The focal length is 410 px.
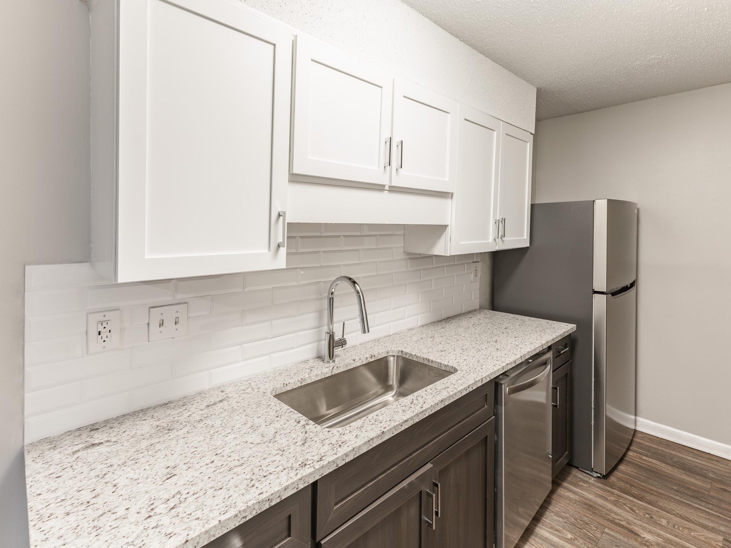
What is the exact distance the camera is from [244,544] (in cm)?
89

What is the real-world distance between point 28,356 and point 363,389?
1.15 m

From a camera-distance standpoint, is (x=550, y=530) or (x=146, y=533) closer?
(x=146, y=533)

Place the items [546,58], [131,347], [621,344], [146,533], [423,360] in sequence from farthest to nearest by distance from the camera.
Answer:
[621,344] → [546,58] → [423,360] → [131,347] → [146,533]

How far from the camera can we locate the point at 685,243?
269 centimetres

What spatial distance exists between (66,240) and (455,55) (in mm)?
1767

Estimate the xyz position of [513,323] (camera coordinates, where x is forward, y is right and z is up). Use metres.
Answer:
(2.42, 0.88, -0.30)

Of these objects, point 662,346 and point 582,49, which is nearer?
point 582,49

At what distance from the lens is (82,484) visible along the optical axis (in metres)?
0.94

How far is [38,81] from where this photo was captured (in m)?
1.10

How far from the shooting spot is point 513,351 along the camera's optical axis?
1.87m

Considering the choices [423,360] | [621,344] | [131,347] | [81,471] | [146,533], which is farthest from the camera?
[621,344]

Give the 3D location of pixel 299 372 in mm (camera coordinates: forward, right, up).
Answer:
(1613, -257, -382)

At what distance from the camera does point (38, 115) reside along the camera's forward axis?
3.62ft

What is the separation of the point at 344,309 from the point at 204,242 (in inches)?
34.4

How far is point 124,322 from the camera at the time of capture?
1.25 metres

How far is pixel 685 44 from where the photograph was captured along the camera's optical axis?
1995mm

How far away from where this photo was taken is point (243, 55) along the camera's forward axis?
1144 millimetres

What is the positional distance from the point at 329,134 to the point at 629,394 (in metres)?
2.66

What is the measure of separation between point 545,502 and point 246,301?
1.92 metres

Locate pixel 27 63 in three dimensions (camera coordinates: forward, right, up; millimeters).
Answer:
(1083, -859, 538)

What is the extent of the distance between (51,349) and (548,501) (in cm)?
236

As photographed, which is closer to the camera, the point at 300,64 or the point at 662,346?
the point at 300,64
